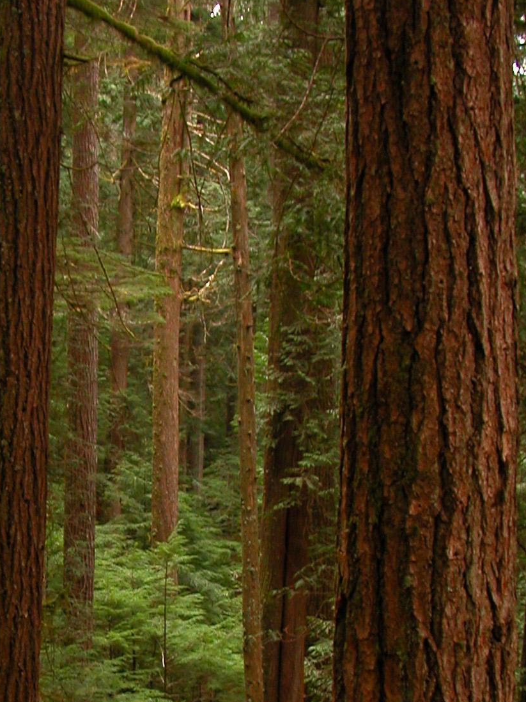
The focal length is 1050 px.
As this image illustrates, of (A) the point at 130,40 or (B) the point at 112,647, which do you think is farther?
(B) the point at 112,647

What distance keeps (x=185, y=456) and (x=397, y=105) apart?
96.9 feet

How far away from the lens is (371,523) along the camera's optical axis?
3239 mm

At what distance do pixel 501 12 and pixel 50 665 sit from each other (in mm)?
7560

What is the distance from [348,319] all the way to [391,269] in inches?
8.5

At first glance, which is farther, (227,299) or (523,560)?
(227,299)

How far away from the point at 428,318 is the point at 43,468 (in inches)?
113

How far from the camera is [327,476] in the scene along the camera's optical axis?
8.22m

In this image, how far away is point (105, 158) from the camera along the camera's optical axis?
24.3m

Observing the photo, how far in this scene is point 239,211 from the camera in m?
7.70

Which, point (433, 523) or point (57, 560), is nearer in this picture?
point (433, 523)

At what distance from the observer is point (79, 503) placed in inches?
556

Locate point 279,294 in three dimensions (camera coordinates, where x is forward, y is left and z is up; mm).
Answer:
(8526, -113, 425)

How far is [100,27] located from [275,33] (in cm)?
336

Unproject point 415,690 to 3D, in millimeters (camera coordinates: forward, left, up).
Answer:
(3091, -458, -1010)

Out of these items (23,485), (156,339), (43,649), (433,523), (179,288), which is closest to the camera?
(433,523)

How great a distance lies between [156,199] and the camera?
70.8 feet

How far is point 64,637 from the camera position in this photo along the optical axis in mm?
11910

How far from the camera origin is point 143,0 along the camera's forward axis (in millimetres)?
17462

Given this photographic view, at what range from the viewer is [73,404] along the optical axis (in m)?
14.4

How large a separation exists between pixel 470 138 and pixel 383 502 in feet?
3.75

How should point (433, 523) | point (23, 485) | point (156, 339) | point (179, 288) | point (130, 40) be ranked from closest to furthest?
1. point (433, 523)
2. point (23, 485)
3. point (130, 40)
4. point (179, 288)
5. point (156, 339)

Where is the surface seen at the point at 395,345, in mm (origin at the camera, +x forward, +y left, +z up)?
(3324, -396, 7)
